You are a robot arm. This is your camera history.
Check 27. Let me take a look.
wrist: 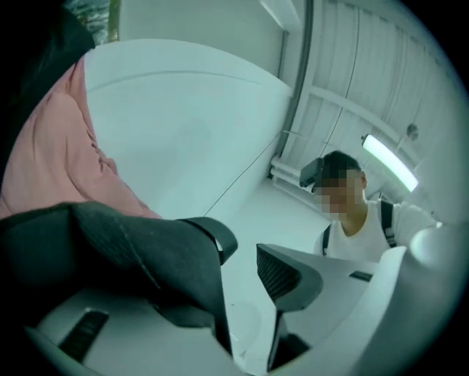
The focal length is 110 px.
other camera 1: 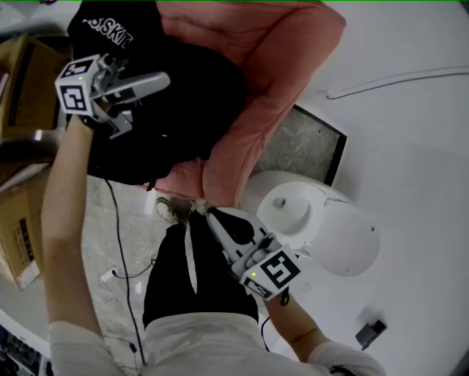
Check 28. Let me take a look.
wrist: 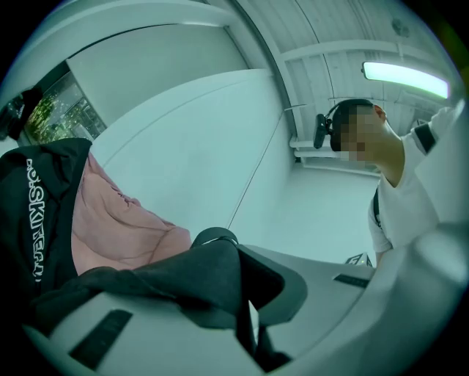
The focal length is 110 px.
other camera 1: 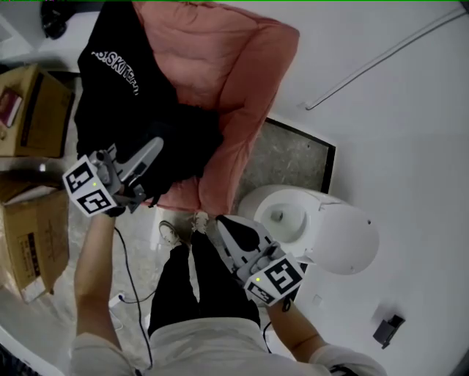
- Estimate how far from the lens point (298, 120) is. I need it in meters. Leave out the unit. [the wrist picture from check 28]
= 1.292
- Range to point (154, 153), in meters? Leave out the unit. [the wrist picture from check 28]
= 0.402
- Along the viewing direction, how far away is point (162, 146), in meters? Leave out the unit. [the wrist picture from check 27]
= 0.307
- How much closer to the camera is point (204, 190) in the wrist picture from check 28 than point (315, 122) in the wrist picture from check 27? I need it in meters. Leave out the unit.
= 0.670
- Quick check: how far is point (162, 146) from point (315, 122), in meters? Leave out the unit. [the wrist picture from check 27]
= 1.959
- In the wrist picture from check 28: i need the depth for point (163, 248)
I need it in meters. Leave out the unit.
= 0.392
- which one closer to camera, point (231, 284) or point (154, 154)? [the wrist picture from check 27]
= point (154, 154)
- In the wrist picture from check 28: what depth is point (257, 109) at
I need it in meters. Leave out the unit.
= 0.850
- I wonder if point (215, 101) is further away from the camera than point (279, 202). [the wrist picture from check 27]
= No.
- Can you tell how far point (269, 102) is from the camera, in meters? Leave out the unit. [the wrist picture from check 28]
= 0.994
